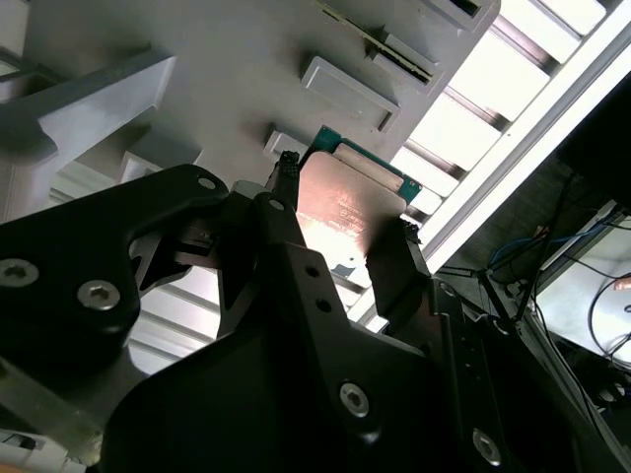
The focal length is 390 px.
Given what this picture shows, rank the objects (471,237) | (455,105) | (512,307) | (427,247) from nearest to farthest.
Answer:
(455,105) < (427,247) < (512,307) < (471,237)

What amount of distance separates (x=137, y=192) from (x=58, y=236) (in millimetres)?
24

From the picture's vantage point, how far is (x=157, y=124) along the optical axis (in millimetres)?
242

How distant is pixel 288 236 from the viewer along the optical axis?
0.098 m

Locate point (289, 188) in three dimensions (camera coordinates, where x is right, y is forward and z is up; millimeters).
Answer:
(-8, 125, 15)

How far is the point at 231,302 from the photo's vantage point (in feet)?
0.335

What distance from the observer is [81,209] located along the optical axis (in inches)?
3.12

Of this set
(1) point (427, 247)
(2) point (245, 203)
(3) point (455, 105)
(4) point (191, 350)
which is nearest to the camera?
(2) point (245, 203)

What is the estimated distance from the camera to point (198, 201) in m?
0.099

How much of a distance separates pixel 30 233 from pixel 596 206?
4.429 feet

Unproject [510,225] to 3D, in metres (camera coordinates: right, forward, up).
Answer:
(0.640, 1.268, 0.031)

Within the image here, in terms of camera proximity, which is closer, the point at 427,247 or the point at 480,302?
the point at 427,247

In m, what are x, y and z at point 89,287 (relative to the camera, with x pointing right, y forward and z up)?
(-0.038, 0.065, -0.009)

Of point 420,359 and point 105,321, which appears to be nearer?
point 105,321

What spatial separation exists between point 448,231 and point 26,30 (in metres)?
0.292

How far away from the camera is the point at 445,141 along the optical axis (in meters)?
0.251

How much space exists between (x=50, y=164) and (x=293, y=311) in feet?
0.304

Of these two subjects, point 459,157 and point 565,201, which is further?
point 565,201

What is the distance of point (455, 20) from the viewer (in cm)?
18.8

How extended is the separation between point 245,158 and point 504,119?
0.165m

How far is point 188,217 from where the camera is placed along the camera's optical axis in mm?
99

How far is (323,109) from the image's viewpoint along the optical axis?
234 mm

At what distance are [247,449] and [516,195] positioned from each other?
4.352ft
